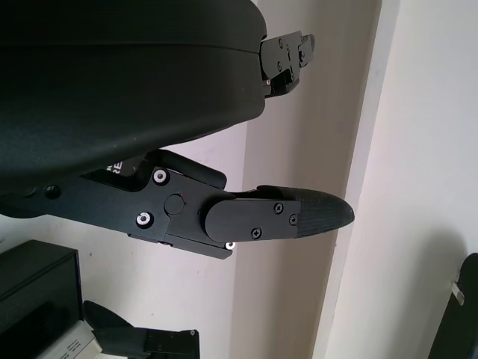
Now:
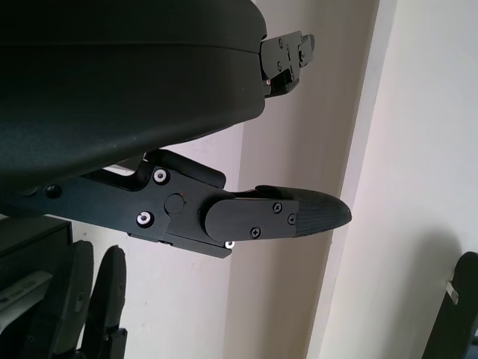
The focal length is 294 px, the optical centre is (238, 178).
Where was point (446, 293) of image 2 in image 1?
[451, 294]
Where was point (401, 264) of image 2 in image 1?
[405, 265]
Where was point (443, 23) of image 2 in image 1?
[443, 23]
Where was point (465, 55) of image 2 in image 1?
[467, 55]
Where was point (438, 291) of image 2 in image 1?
[444, 292]
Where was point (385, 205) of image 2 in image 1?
[387, 207]
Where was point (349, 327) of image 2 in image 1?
[354, 328]
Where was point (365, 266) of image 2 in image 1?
[369, 268]
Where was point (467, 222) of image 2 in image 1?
[472, 222]
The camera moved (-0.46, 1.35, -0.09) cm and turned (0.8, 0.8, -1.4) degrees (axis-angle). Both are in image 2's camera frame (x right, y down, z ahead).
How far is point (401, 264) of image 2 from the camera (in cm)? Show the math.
In image 1: (405, 265)
Lens distortion: small
Corrected for the turn = (405, 265) rotated by (-0.8, -0.8, 1.4) degrees = (398, 273)
Disparity in y = 273 - 264 = 9 px, too small to triangulate
Depth ≈ 43.1 cm
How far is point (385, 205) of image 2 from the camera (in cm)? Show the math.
In image 1: (387, 207)
Lens distortion: small
Corrected for the turn = (387, 207) rotated by (-0.8, -0.8, 1.4) degrees = (381, 215)
Disparity in y = 215 - 205 = 10 px
Pixels from centre = 215 - 178 = 37 px
Depth = (focal length × move down - pixels from centre × move ahead) / disparity = (294 × 1.35 - 37 × (-0.09)) / 10 = (396.9 - (-3.33)) / 10 = 400.23 / 10 = 40.0 cm
